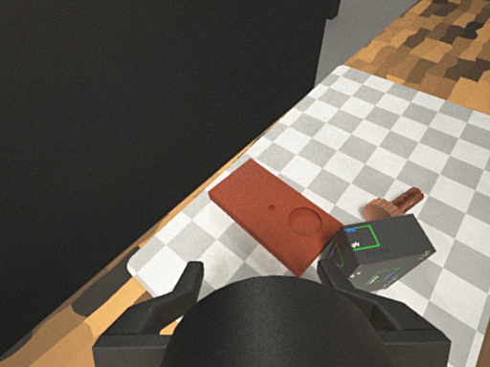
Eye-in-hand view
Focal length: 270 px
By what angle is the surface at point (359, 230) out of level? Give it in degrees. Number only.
0
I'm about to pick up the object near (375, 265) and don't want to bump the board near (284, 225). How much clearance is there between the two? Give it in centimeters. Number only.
0.8
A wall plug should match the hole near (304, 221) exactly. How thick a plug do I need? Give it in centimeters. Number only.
3.3
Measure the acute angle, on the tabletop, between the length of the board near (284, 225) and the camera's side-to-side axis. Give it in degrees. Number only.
45
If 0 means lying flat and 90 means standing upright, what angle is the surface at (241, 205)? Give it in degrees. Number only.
0
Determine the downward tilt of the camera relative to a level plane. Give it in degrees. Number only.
54
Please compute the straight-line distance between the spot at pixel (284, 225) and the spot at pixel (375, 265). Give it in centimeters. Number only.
10.2
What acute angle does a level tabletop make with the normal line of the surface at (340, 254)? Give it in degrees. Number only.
0
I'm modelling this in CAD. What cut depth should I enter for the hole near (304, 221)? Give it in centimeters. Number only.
0.4
